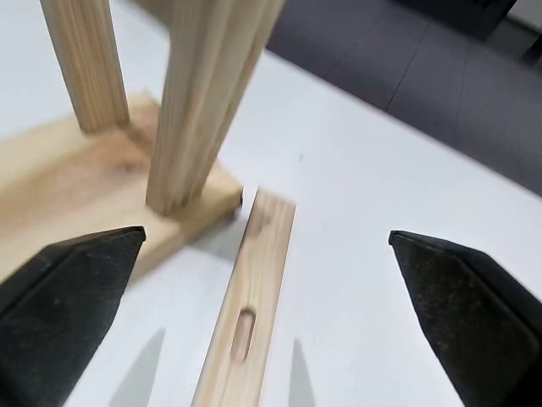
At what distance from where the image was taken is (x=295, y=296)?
0.594 feet

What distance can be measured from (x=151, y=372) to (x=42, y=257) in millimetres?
116

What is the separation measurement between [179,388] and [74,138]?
7.05 inches

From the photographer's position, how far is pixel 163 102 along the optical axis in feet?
0.392

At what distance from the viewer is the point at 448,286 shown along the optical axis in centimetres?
6.9

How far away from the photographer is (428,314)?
77mm

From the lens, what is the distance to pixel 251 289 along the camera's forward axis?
0.556 ft

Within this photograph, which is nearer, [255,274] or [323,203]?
[255,274]

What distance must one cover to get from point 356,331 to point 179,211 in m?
0.145

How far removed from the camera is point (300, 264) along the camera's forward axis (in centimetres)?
19.4

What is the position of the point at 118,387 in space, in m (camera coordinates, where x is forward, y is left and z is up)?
(0.140, 0.082, -0.093)

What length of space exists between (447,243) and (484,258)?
11mm

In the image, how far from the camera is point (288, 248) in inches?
7.81

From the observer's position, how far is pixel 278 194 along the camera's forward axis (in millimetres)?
222

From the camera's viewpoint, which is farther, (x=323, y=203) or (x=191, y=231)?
(x=323, y=203)

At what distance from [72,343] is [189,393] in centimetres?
10.3

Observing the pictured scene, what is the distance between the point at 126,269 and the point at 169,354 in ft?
0.295

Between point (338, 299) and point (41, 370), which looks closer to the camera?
point (41, 370)

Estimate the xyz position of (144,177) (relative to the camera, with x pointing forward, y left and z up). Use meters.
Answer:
(0.178, 0.087, 0.028)

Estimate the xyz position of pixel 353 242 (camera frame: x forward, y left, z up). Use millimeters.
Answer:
(213, -70, -21)

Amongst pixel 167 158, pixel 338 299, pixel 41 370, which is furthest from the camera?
pixel 338 299

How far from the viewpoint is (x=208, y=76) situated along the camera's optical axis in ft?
0.343

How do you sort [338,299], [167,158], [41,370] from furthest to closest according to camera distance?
[338,299], [167,158], [41,370]
